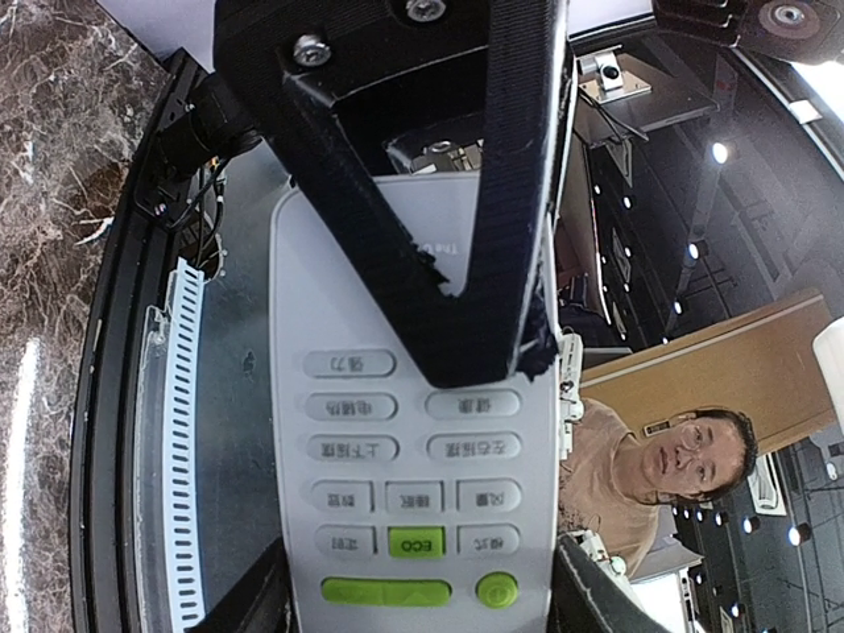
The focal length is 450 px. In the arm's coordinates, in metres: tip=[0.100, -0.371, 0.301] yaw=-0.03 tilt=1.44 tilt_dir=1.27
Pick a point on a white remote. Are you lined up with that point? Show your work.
White remote: at (417, 488)
Spot straight below the gripper: (5, 556)
Offset right in the image ≈ -0.023 m (measured in the arm's xy plane; from this camera angle, the point appears right of the landing spot)
Offset up in the image ≈ 0.005 m
Image right, in the arm's axes = (cos(yaw), sin(yaw)) = (cos(-0.03), sin(-0.03)) = (1.000, -0.030)
Image up, in the arm's axes = (-sin(yaw), cos(yaw)) = (0.030, 1.000)
Move = offset right · image right + offset up · image up = -0.023 · (1.000, -0.030) + 0.005 · (0.030, 1.000) = (-0.023, 0.006) m
Goal = tip + move = (0.100, -0.371) + (-0.023, 0.006) = (0.077, -0.365) m
Length of the move = √((-0.023)² + 0.006²) = 0.024 m
Lined up (within 0.02 m)? 0.024 ≥ 0.02, so no
